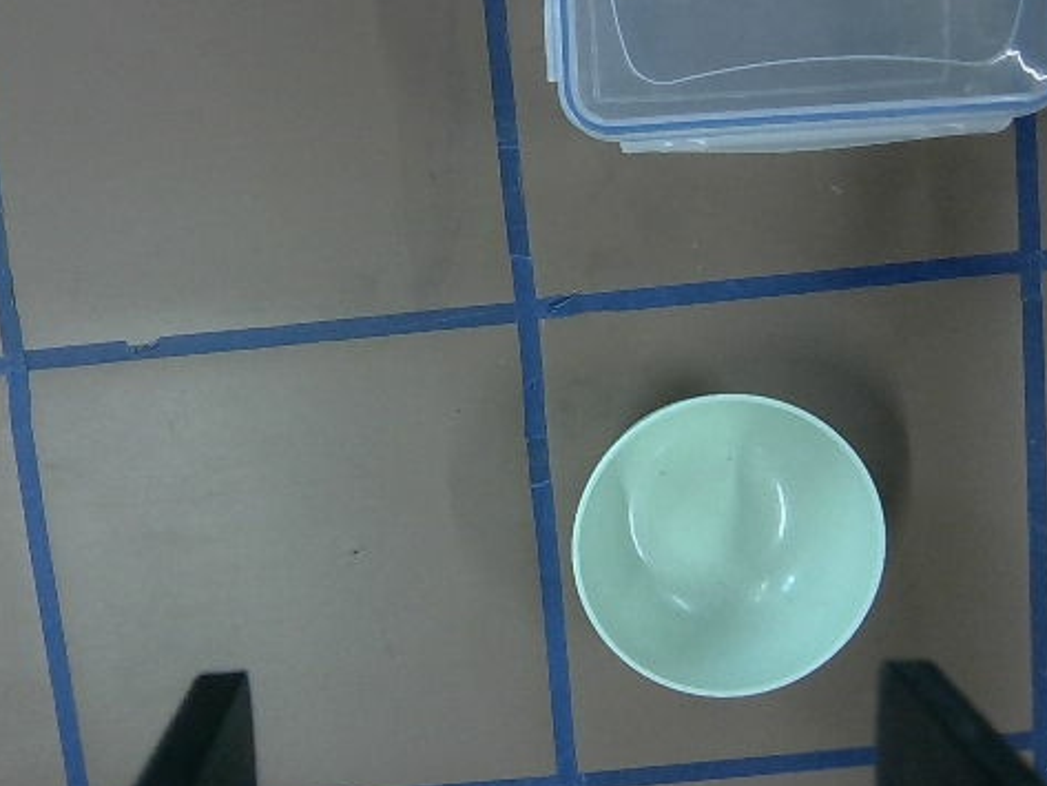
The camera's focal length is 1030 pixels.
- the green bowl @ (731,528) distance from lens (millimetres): 496
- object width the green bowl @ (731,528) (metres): 0.13
